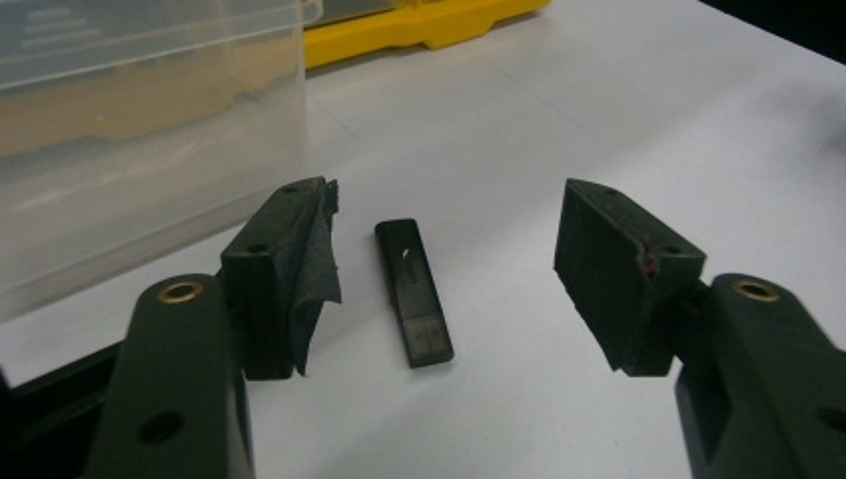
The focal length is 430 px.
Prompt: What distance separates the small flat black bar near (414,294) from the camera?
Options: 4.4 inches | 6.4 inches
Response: 6.4 inches

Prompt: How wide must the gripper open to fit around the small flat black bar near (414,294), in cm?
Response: 1.7 centimeters.

